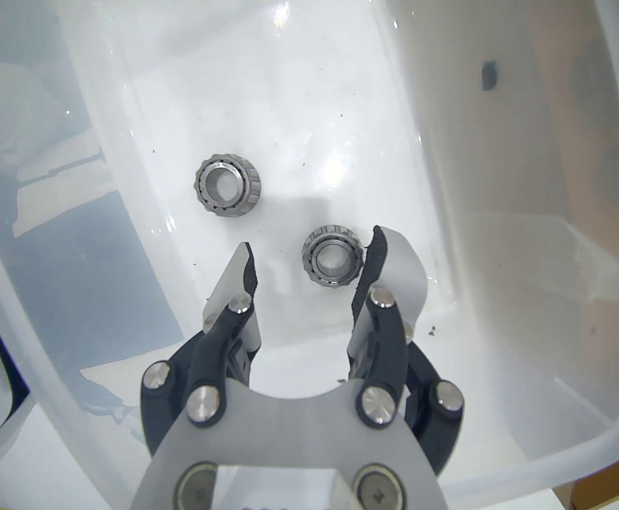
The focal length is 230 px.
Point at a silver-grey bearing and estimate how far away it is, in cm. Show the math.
Pixel: (245, 197)
Edge pixels: (194, 185), (260, 185)
Span in pixels = 260 - 194 = 66 px
True span: about 3.8 cm
Distance = focal length * true span / span in pixels = 230 * 3.8 / 66 = 13.2 cm
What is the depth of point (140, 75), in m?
0.139
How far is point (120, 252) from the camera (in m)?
0.166
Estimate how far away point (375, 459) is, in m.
0.048
